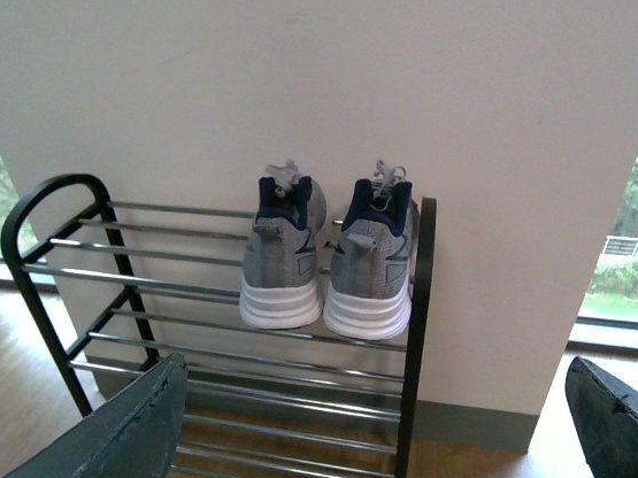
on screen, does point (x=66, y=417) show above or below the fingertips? below
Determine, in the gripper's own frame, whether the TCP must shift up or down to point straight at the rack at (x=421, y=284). down
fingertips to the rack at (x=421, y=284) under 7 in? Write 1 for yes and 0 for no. 0
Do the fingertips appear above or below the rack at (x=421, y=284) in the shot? below
